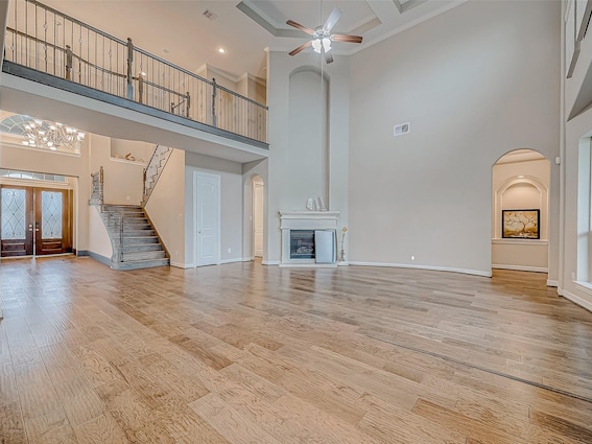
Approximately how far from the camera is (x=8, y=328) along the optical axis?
2.92 m

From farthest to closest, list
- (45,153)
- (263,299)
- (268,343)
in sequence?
(45,153)
(263,299)
(268,343)

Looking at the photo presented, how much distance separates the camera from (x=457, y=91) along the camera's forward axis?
585 cm

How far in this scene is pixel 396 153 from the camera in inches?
264

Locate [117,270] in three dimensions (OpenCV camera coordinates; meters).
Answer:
(-4.25, 1.15, 6.60)

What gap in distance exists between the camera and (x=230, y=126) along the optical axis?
8.27 m

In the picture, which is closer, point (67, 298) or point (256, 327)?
point (256, 327)

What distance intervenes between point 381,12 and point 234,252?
7.07 metres

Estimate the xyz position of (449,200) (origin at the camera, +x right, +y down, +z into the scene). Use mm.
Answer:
(3460, -491, 5924)

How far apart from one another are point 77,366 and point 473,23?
843cm

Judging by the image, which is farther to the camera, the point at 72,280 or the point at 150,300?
the point at 72,280

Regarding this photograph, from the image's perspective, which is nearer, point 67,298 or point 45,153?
point 67,298

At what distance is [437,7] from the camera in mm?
6004

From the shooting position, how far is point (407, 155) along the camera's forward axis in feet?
21.5

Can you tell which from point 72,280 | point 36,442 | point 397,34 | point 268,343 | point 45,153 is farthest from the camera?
point 45,153

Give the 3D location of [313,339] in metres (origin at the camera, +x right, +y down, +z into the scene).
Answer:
(0.18, 1.12, 2.57)

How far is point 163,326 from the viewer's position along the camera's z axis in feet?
9.64

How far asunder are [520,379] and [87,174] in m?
11.9

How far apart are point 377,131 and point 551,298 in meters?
5.02

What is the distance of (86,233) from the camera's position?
9465mm

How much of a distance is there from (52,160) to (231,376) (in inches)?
409

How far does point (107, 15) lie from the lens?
21.4ft

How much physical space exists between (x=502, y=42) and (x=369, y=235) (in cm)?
492
